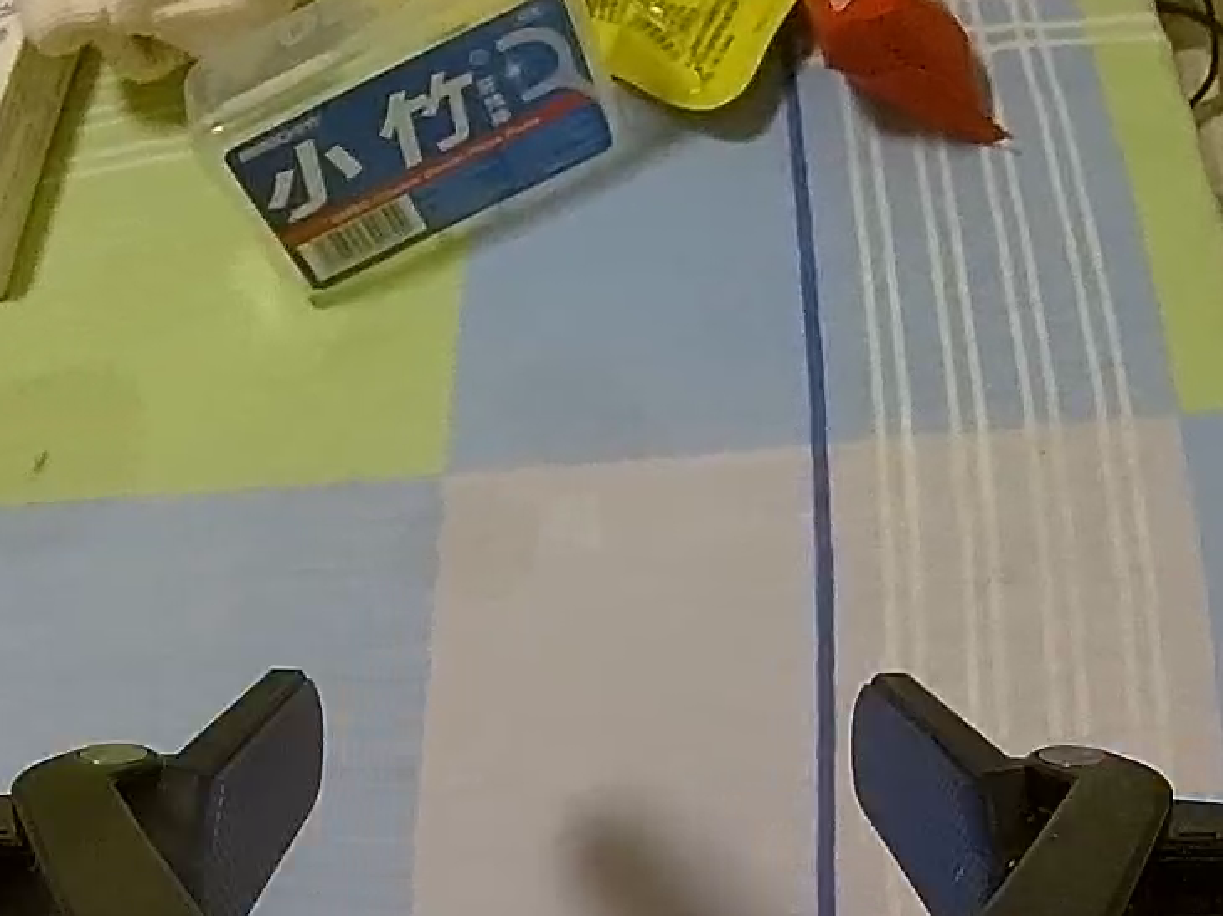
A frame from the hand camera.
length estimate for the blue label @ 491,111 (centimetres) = 8
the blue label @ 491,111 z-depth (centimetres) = 26
